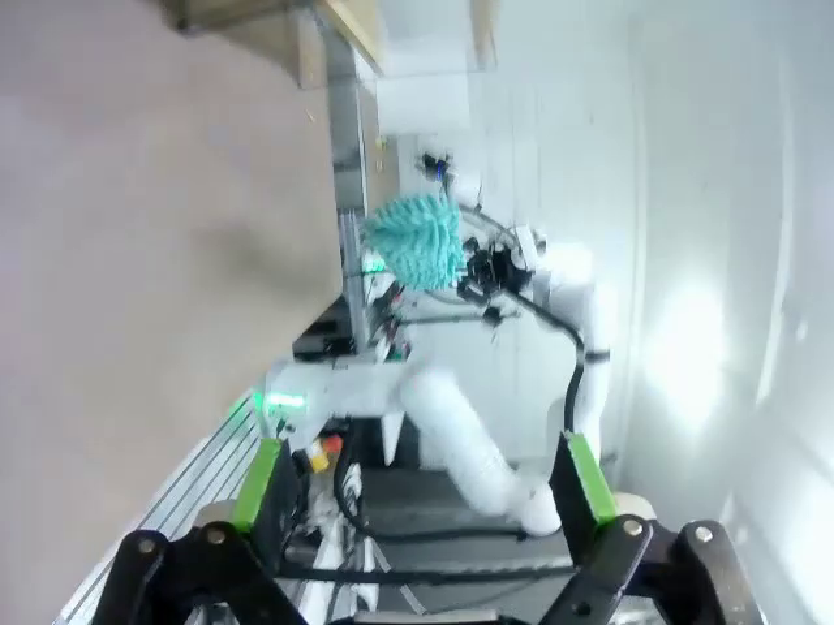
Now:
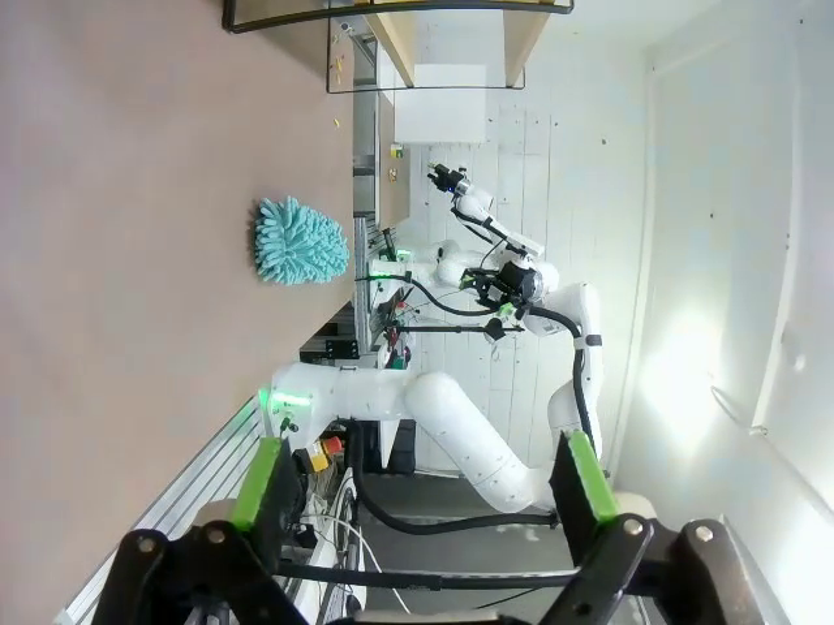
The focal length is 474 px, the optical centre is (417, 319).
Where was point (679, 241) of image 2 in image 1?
[673, 218]
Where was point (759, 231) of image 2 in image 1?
[752, 203]
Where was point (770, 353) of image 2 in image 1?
[771, 325]
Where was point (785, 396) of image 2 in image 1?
[788, 368]
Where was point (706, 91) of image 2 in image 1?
[691, 66]
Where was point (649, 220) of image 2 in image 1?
[641, 198]
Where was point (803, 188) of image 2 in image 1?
[794, 157]
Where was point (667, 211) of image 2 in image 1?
[659, 188]
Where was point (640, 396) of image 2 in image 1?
[643, 379]
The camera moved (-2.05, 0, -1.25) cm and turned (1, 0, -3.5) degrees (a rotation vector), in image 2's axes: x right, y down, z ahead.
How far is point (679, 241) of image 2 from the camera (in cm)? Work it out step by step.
Same point in image 1: (673, 218)
Lens distortion: too large to triangulate
Depth ~ 323.0 cm
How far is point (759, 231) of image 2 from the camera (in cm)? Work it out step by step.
Same point in image 1: (752, 203)
Lens distortion: too large to triangulate
Depth ~ 234.3 cm
